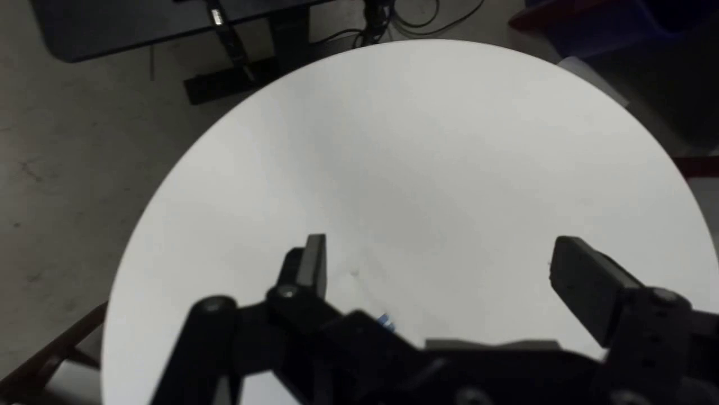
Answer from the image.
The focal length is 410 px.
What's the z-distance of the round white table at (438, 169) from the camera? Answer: 0.564 m
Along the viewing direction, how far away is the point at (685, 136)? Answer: 1.492 m
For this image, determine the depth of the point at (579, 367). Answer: 0.091 m
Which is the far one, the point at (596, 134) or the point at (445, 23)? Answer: the point at (445, 23)
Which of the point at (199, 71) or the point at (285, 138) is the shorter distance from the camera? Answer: the point at (285, 138)
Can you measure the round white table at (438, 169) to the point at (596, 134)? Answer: 0.239 m
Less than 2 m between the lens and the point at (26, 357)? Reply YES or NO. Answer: YES
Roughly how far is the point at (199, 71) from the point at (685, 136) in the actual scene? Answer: 1.682 m
